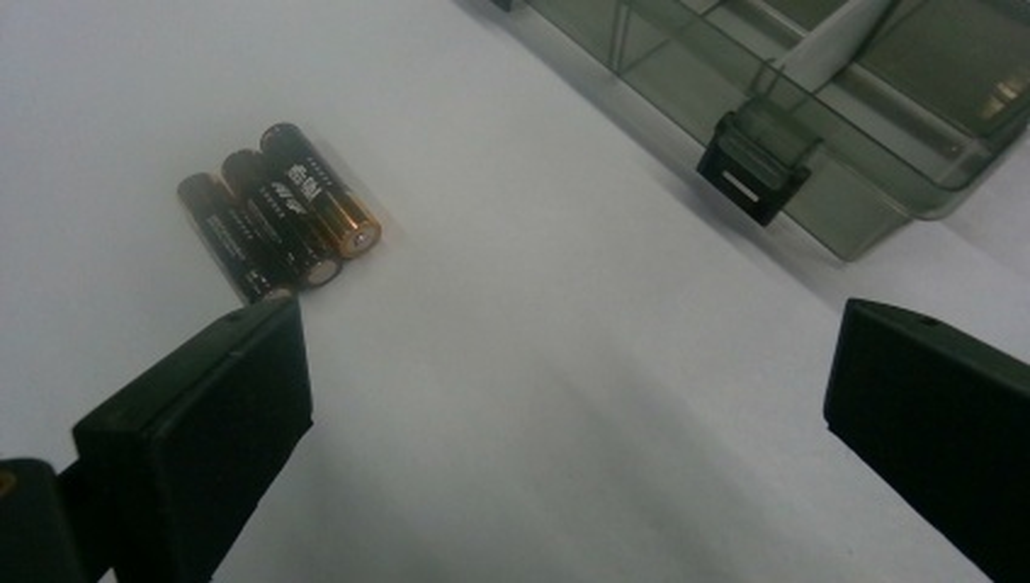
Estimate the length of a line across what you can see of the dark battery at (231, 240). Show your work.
Real span ≈ 1.4 cm
Opposite edges: (212, 255), (251, 226)
Apparent span = √((251 − 212)² + (255 − 226)²) = 49 px
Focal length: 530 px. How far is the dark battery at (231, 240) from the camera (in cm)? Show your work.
Depth = focal length × real span ÷ apparent span = 530 × 1.4 ÷ 49 = 15.1 cm
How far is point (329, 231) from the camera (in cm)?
15.1
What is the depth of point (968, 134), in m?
0.163
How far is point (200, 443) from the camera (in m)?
0.062
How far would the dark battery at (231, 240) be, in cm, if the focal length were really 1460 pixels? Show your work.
Depth = focal length × real span ÷ apparent span = 1460 × 1.4 ÷ 49 = 41.7 cm
